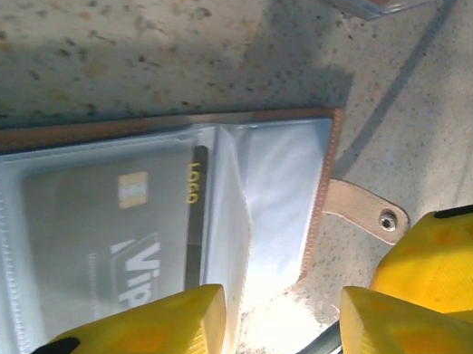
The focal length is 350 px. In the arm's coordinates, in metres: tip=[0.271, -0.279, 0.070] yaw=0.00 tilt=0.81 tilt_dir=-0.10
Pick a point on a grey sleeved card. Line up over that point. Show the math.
Grey sleeved card: at (105, 229)
Where the gripper would land: (181, 223)
Gap right in the image ≈ -0.023 m
Gap up in the image ≈ 0.011 m
Image right, in the arm's axes = (cos(yaw), sin(yaw)) = (cos(0.00), sin(0.00)) = (1.000, 0.000)
Image up, in the arm's axes = (-sin(yaw), cos(yaw)) = (0.000, 1.000)
Move = gap right × image right + gap up × image up = -0.023 × (1.000, 0.000) + 0.011 × (0.000, 1.000) = (-0.023, 0.011) m
New position = tip + move = (0.271, -0.279) + (-0.023, 0.011) = (0.248, -0.268) m
Distance to move = √((-0.023)² + 0.011²) = 0.025 m
Lined up already (within 0.02 m)? 0.025 ≥ 0.02, so no
